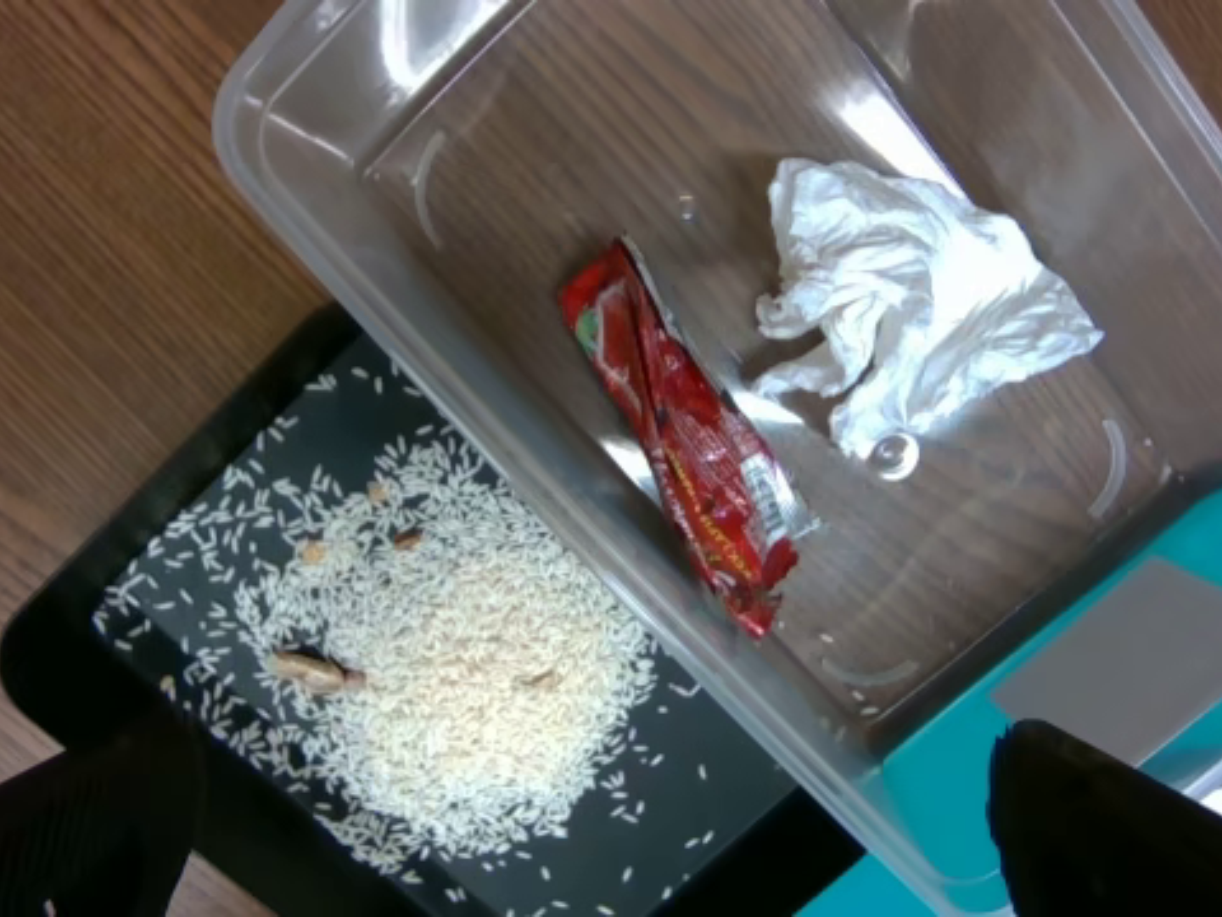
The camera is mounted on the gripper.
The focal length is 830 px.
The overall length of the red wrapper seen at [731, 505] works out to 131 millimetres.
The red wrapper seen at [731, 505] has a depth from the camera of 290 millimetres.
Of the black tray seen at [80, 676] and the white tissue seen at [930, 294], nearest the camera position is the white tissue.
